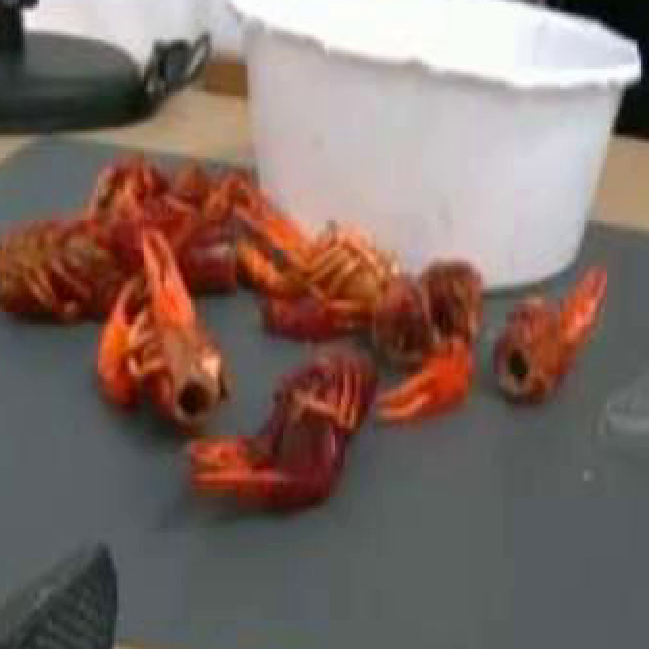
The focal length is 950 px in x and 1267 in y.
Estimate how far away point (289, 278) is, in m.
0.444
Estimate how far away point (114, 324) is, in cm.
37.1
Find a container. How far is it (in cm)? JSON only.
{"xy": [432, 116], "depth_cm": 43.5}
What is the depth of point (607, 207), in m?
0.643
